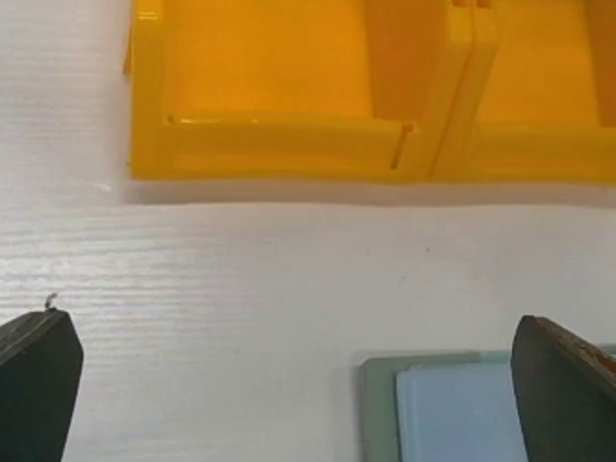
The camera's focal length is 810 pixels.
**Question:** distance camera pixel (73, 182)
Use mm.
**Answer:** Depth: 317 mm.

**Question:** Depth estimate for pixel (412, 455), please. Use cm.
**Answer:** About 32.7 cm.

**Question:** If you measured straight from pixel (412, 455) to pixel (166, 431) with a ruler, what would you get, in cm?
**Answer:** I'd say 10.0 cm.

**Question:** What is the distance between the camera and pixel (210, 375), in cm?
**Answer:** I'd say 31.6 cm.

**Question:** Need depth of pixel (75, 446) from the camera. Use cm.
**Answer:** 29.7 cm from the camera.

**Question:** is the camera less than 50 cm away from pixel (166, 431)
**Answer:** yes

